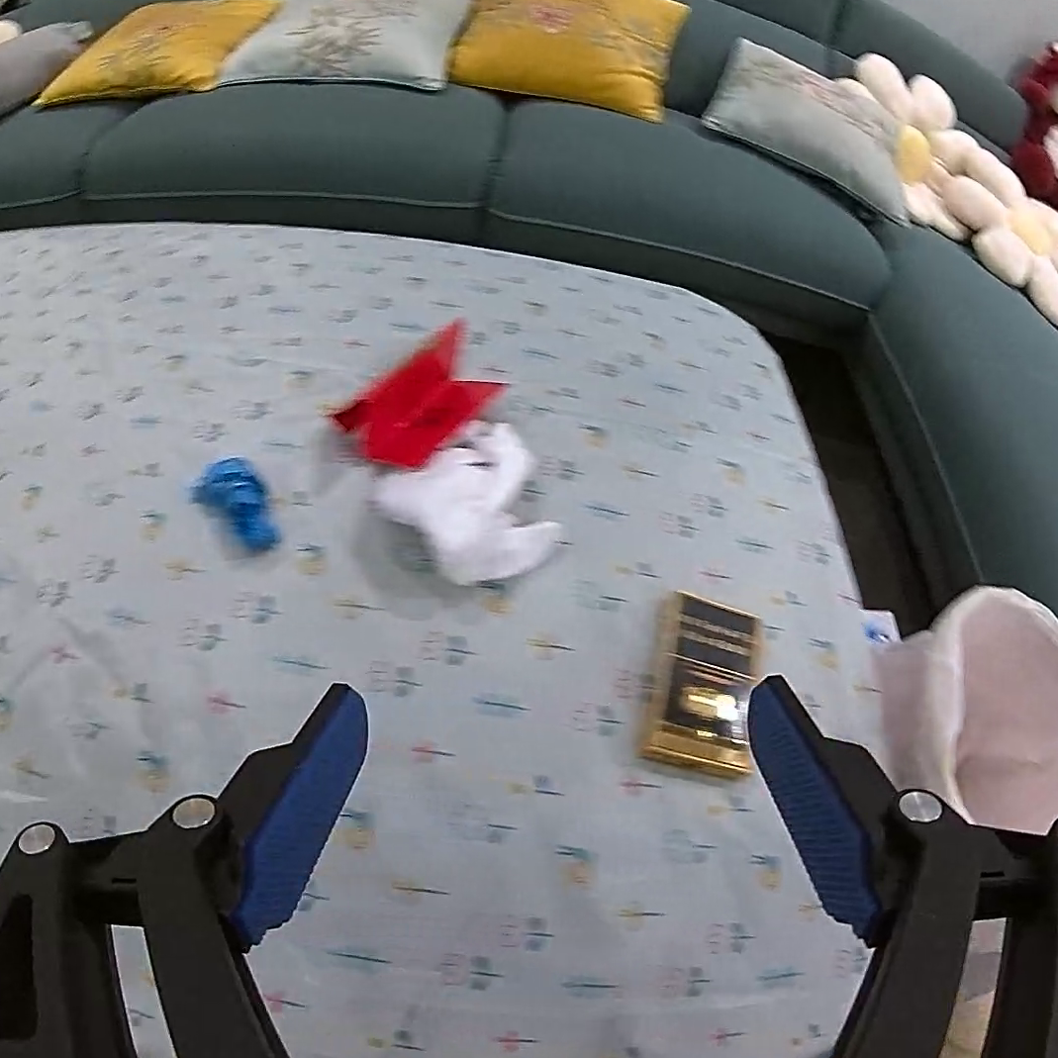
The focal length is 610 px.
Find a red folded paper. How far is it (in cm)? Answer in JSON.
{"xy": [417, 402], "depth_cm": 35.8}
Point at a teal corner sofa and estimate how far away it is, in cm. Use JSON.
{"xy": [551, 166], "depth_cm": 79.4}
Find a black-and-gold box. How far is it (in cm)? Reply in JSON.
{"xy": [701, 686], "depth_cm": 28.9}
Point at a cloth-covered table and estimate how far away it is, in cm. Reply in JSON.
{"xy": [55, 432], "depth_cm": 29.2}
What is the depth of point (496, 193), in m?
0.793
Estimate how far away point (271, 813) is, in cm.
7.3
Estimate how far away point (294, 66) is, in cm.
75.1
